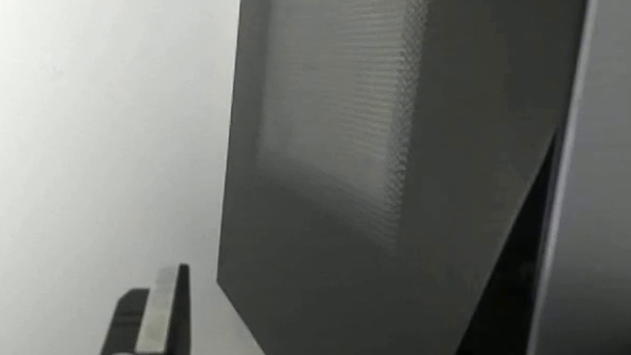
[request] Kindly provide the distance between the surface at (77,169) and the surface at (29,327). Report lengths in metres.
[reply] About 0.083 metres.
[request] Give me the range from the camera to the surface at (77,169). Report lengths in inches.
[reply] The camera is 13.5 inches from the surface at (77,169).
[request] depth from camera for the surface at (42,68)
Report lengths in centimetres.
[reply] About 32.9 centimetres from the camera.
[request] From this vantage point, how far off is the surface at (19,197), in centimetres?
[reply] Maybe 33.5 centimetres.
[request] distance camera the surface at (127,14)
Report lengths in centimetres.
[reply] The camera is 33.7 centimetres from the surface at (127,14).
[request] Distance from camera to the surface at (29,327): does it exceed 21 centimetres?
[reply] Yep
